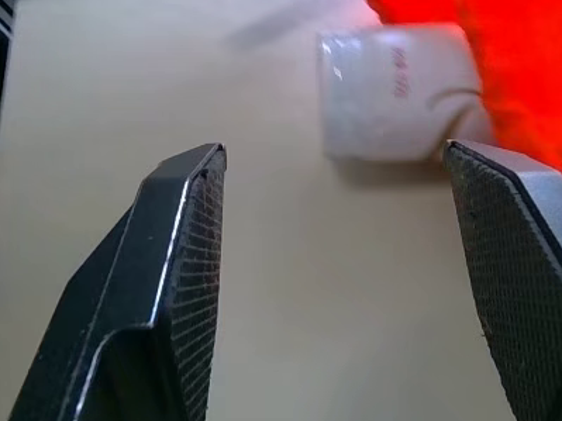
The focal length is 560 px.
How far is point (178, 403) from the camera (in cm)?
6.4
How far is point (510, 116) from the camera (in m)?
0.157
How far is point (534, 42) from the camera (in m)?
0.158
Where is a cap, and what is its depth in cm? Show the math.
Location: (390, 93)
Opposite edges: (320, 99), (480, 89)
Size in the image = sqrt((480 - 320)^2 + (99 - 89)^2) = 160 px
Actual size: about 4.9 cm
Distance from the camera = focal length * actual size / size in the image = 560 * 4.9 / 160 = 17.1 cm
